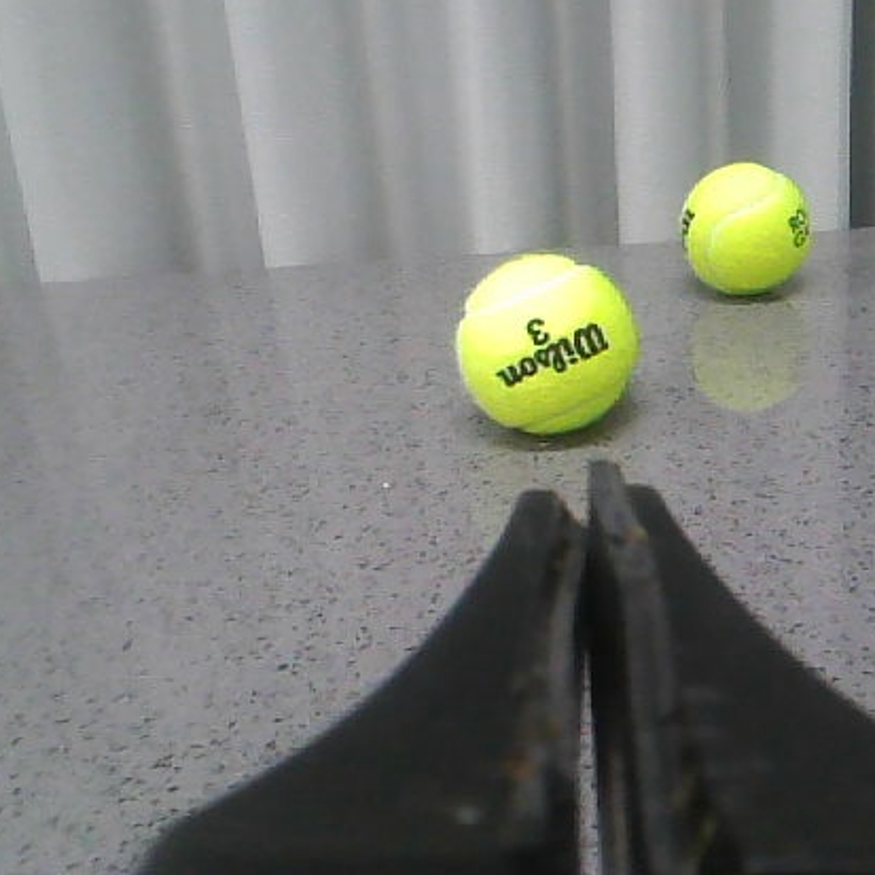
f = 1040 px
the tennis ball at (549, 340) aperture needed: 0.064 meters
